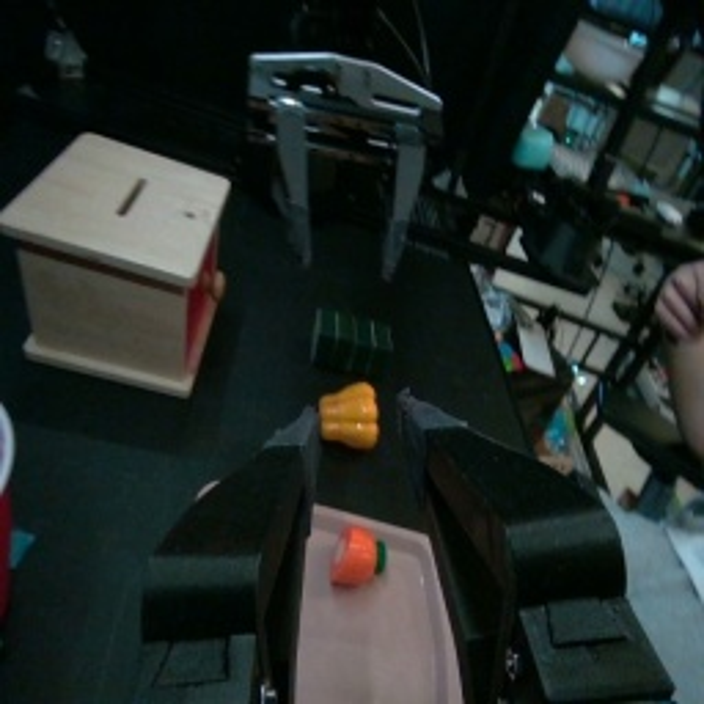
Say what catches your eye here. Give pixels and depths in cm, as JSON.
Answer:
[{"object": "small dark green block", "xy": [345, 336], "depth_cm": 46.6}, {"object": "orange pepper", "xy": [358, 556], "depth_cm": 32.7}, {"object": "tray", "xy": [358, 620], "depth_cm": 33.1}, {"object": "yellow pepper", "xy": [347, 416], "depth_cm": 40.9}]

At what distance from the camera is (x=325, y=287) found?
22.58 inches

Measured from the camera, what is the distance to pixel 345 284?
59.1 cm

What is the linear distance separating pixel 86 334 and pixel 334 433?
0.23 meters

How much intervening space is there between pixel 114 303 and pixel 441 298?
1.430 ft

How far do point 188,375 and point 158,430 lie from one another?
0.166 feet

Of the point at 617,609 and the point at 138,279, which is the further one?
the point at 138,279

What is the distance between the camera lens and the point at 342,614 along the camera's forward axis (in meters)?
0.33

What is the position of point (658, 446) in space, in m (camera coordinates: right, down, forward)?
(0.416, 0.094, 0.582)

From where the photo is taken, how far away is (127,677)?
27.0cm

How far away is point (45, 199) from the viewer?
1.138 feet

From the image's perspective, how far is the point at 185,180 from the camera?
0.42 m

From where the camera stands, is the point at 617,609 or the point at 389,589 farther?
the point at 389,589

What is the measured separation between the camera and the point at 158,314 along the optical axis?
370mm

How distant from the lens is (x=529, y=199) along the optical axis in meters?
0.78

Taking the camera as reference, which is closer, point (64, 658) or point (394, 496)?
point (64, 658)

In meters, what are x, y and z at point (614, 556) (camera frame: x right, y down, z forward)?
(0.045, 0.026, 0.073)

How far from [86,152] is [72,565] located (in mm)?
276
